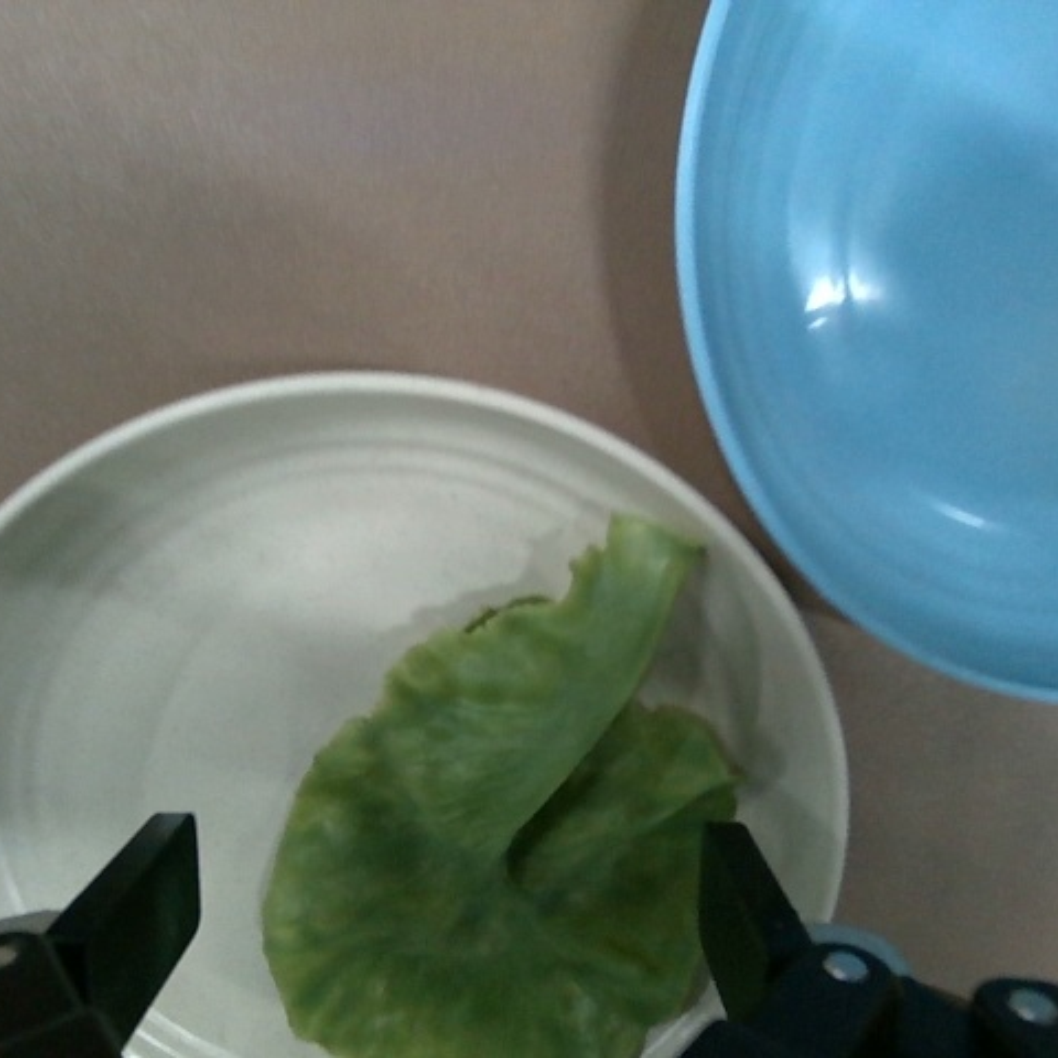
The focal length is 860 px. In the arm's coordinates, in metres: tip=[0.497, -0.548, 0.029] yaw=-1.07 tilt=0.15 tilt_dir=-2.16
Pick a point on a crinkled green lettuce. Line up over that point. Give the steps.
Crinkled green lettuce: at (499, 882)
Going straight down, the gripper lands at: (450, 836)
Gap right in the image ≈ 0.010 m
Gap up in the image ≈ -0.016 m
Image right, in the arm's axes = (cos(yaw), sin(yaw)) = (cos(-1.07), sin(-1.07)) = (0.480, -0.877)
Image up, in the arm's axes = (-sin(yaw), cos(yaw)) = (0.877, 0.480)
Move = gap right × image right + gap up × image up = 0.010 × (0.480, -0.877) + (-0.016) × (0.877, 0.480) = (-0.009, -0.016) m
Target = tip + move = (0.497, -0.548) + (-0.009, -0.016) = (0.488, -0.564) m
Distance to move = √((-0.009)² + (-0.016)²) = 0.018 m
Lined up before the move (within 0.02 m)? 0.018 < 0.02, so yes
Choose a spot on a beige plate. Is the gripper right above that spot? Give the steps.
Beige plate: at (122, 596)
Going straight down, the gripper lands at: (450, 836)
Gap right in the image ≈ -0.065 m
Gap up in the image ≈ 0.048 m
Image right, in the arm's axes = (cos(yaw), sin(yaw)) = (cos(-1.07), sin(-1.07)) = (0.480, -0.877)
Image up, in the arm's axes = (-sin(yaw), cos(yaw)) = (0.877, 0.480)
Move = gap right × image right + gap up × image up = -0.065 × (0.480, -0.877) + 0.048 × (0.877, 0.480) = (0.011, 0.080) m
Target = tip + move = (0.497, -0.548) + (0.011, 0.080) = (0.508, -0.468) m
Distance to move = √(0.011² + 0.080²) = 0.081 m
Lined up (within 0.02 m)? 0.081 ≥ 0.02, so no
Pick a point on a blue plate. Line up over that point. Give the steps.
Blue plate: at (937, 329)
Going straight down, the gripper lands at: (450, 836)
Gap right in the image ≈ 0.102 m
Gap up in the image ≈ 0.098 m
Image right, in the arm's axes = (cos(yaw), sin(yaw)) = (cos(-1.07), sin(-1.07)) = (0.480, -0.877)
Image up, in the arm's axes = (-sin(yaw), cos(yaw)) = (0.877, 0.480)
Move = gap right × image right + gap up × image up = 0.102 × (0.480, -0.877) + 0.098 × (0.877, 0.480) = (0.135, -0.042) m
Target = tip + move = (0.497, -0.548) + (0.135, -0.042) = (0.632, -0.590) m
Distance to move = √(0.135² + (-0.042)²) = 0.141 m
Lined up before the move (within 0.02 m)? 0.141 ≥ 0.02, so no
